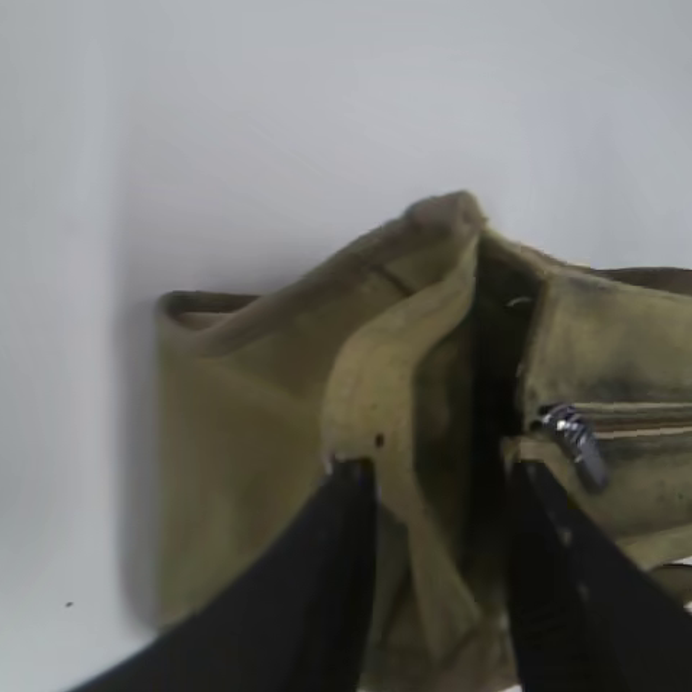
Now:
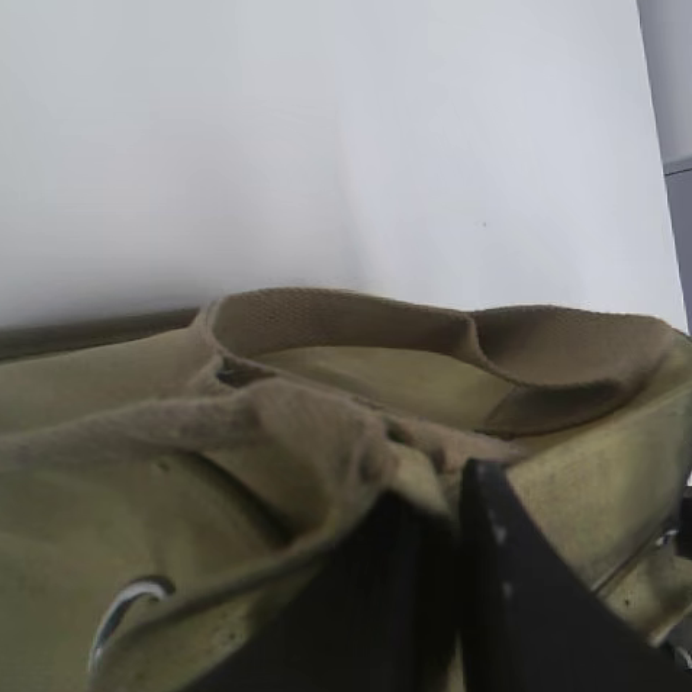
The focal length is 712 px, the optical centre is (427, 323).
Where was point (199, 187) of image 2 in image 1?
[382, 204]
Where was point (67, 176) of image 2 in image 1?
[295, 189]
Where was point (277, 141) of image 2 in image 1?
[439, 175]
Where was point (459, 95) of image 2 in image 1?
[585, 148]
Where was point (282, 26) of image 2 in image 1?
[443, 93]
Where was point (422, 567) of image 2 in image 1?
on the gripper
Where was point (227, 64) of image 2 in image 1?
[403, 118]
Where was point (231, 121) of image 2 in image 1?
[406, 158]
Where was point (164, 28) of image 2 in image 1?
[361, 92]
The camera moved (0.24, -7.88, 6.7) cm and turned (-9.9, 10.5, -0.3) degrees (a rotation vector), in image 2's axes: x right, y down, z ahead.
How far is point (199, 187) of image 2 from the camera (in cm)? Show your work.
Same point in image 1: (382, 204)
Lens distortion: small
Without the rotation = (382, 204) rotated by (9.9, -10.5, 0.3) degrees = (243, 66)
Shift in y = 66 - 187 = -121 px
Pixels from centre = 66 - 323 = -257 px
Depth = (focal length · move down - pixels from centre · move ahead) / shift = (712 · (-7.88) - (-257) · 6.7) / (-121) = (-5610.56 - (-1721.9)) / (-121) = -3888.66 / (-121) = 32.1 cm
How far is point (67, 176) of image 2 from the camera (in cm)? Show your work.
Same point in image 1: (295, 189)
Lens distortion: small
Without the rotation = (295, 189) rotated by (9.9, -10.5, 0.3) degrees = (144, 43)
Shift in y = 43 - 176 = -133 px
Pixels from centre = 43 - 323 = -280 px
Depth = (focal length · move down - pixels from centre · move ahead) / shift = (712 · (-7.88) - (-280) · 6.7) / (-133) = (-5610.56 - (-1876)) / (-133) = -3734.56 / (-133) = 28.1 cm
